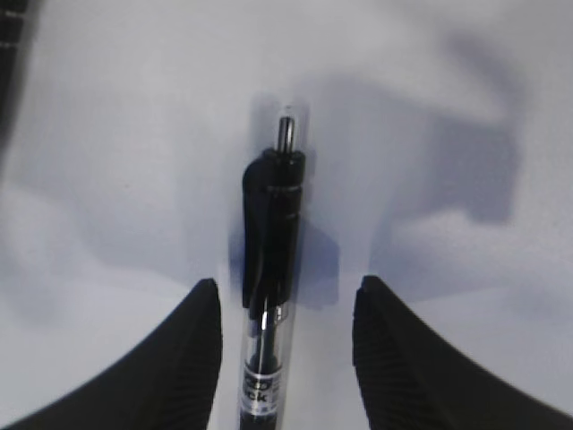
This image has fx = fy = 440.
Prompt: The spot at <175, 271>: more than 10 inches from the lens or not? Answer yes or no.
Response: No

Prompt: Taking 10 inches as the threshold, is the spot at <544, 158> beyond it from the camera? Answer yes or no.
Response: No

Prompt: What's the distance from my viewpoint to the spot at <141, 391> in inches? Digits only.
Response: 2.7

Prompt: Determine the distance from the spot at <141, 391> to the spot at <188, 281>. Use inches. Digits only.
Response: 2.6

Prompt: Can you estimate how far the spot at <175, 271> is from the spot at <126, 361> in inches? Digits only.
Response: 2.1

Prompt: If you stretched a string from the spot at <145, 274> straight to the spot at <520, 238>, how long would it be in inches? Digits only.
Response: 4.2

